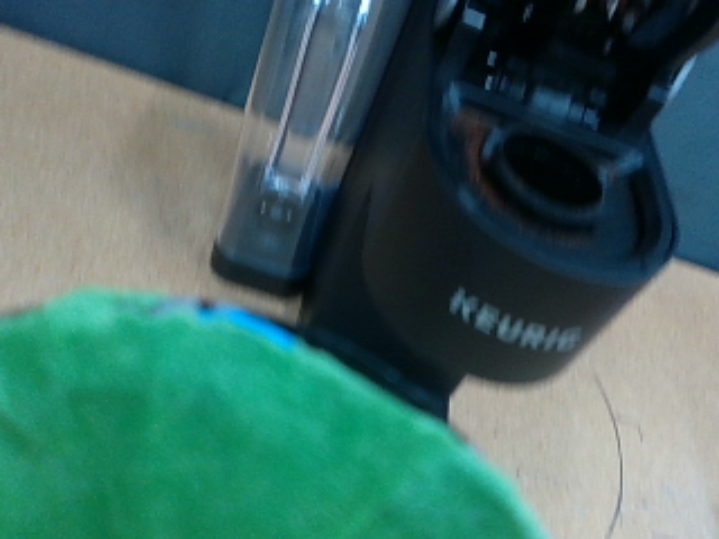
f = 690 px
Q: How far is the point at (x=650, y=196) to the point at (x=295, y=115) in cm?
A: 18.7 cm
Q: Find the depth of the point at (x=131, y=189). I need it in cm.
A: 56.7 cm
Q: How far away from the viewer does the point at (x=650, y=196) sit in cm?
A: 30.8 cm
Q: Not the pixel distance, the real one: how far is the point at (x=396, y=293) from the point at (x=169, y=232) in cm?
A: 30.6 cm
